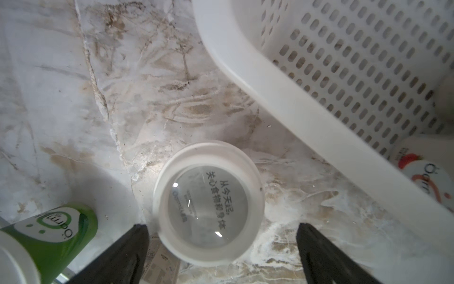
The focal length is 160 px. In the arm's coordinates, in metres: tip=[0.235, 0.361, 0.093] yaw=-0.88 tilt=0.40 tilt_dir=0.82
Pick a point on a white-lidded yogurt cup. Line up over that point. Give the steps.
White-lidded yogurt cup: pixel (208, 203)
Where the gripper would land: (225, 227)
Offset right in the picture ≈ -0.011 m
Offset up in the picture ≈ 0.012 m
Picture right, in the arm's axes = (cos(yaw), sin(yaw)) = (cos(-0.88), sin(-0.88)) = (0.637, -0.771)
Picture up, in the arm's axes = (-sin(yaw), cos(yaw)) = (0.771, 0.637)
Move = offset right × picture right + offset up × picture up = -0.011 × (0.637, -0.771) + 0.012 × (0.771, 0.637) = (0.002, 0.016) m
Goal = tip + move = (0.235, 0.361) + (0.002, 0.016) = (0.237, 0.377) m
Distance to move = √(0.002² + 0.016²) = 0.016 m
Lined up before the move (within 0.02 m)? 0.016 < 0.02, so yes
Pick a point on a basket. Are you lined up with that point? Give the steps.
Basket: pixel (295, 111)
Where the gripper would land: (225, 227)
Offset right in the picture ≈ 0.027 m
Offset up in the picture ≈ 0.063 m
Picture right, in the arm's axes = (cos(yaw), sin(yaw)) = (cos(-0.88), sin(-0.88)) = (0.637, -0.771)
Picture up, in the arm's axes = (-sin(yaw), cos(yaw)) = (0.771, 0.637)
Move = offset right × picture right + offset up × picture up = 0.027 × (0.637, -0.771) + 0.063 × (0.771, 0.637) = (0.066, 0.019) m
Goal = tip + move = (0.235, 0.361) + (0.066, 0.019) = (0.301, 0.380) m
Distance to move = √(0.066² + 0.019²) = 0.069 m
Lined up (within 0.02 m)? 0.069 ≥ 0.02, so no
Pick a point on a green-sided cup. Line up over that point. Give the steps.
Green-sided cup: pixel (51, 233)
Where the gripper would land: (225, 227)
Offset right in the picture ≈ -0.148 m
Offset up in the picture ≈ -0.025 m
Picture right, in the arm's axes = (cos(yaw), sin(yaw)) = (cos(-0.88), sin(-0.88)) = (0.637, -0.771)
Picture up, in the arm's axes = (-sin(yaw), cos(yaw)) = (0.771, 0.637)
Move = offset right × picture right + offset up × picture up = -0.148 × (0.637, -0.771) + (-0.025) × (0.771, 0.637) = (-0.114, 0.098) m
Goal = tip + move = (0.235, 0.361) + (-0.114, 0.098) = (0.121, 0.459) m
Distance to move = √((-0.114)² + 0.098²) = 0.150 m
Lined up before the move (within 0.02 m)? 0.150 ≥ 0.02, so no
